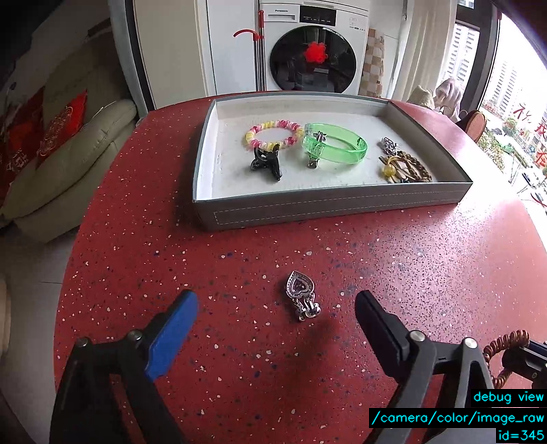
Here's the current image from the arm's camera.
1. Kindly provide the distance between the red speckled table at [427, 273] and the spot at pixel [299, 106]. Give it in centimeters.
28.1
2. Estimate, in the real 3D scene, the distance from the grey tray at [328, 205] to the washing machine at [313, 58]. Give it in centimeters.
117.7
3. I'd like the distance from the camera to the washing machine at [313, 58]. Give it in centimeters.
84.8
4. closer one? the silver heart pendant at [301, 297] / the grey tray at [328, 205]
silver heart pendant
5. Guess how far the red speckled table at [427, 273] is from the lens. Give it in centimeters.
14.2
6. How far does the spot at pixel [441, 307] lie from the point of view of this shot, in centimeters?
12.4
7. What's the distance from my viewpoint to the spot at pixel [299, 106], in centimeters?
27.8
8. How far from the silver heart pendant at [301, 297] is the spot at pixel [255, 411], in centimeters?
8.2
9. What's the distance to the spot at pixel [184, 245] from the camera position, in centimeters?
15.9
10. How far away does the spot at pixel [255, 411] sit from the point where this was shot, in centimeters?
9.4
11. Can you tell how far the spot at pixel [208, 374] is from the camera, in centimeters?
10.7
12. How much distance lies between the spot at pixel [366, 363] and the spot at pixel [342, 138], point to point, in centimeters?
23.6
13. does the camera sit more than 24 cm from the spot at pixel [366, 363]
No
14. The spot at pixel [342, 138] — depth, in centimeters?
23.1
